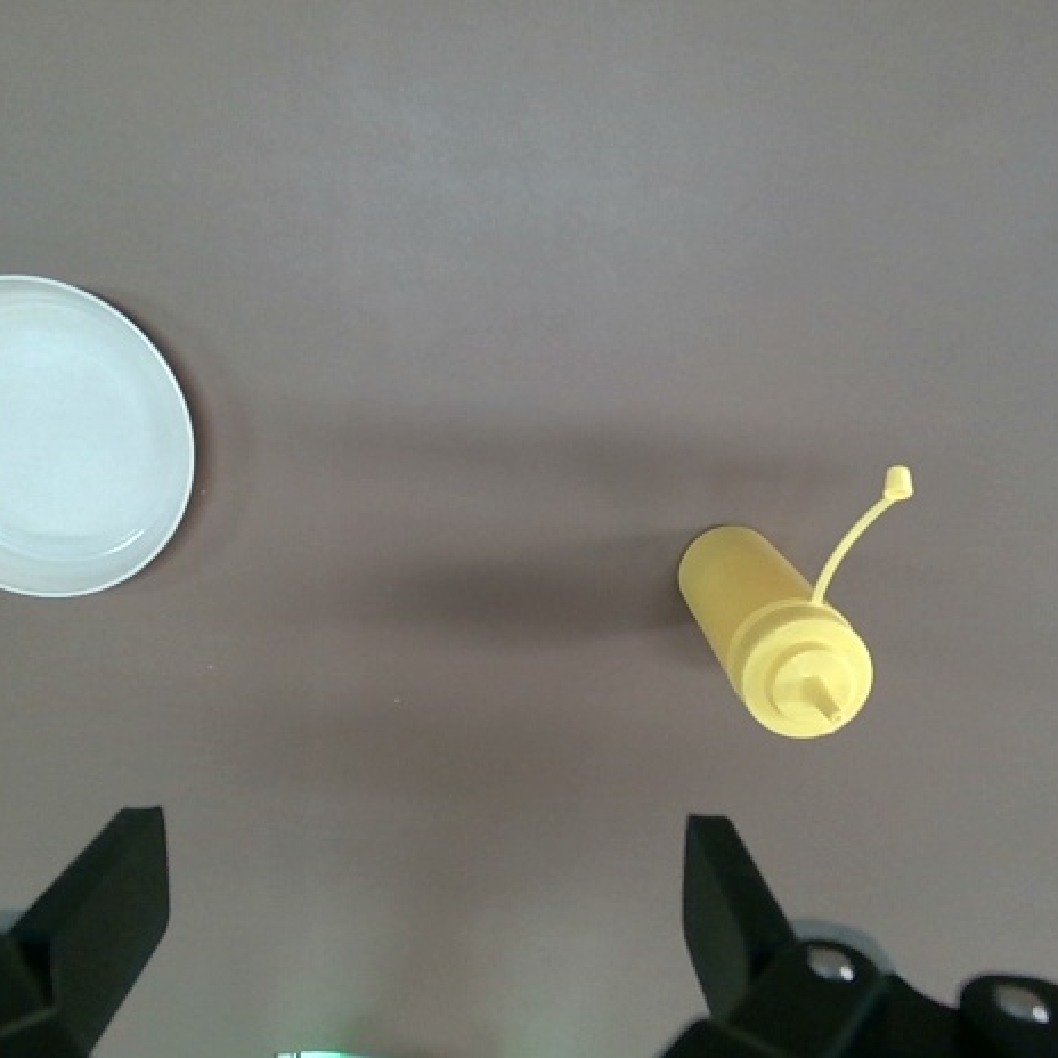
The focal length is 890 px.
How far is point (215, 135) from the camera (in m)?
0.508
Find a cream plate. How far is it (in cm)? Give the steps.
Location: (33, 425)
Edge pixels: (33, 277), (33, 593)
Apparent size = 593 - 277 = 316 px
Physical size ≈ 19.6 cm
Distance = focal length · physical size / apparent size = 890 · 19.6 / 316 = 55.2 cm
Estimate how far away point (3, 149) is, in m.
0.512
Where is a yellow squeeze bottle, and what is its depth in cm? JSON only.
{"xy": [792, 657], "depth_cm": 32.3}
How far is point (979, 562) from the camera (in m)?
0.554
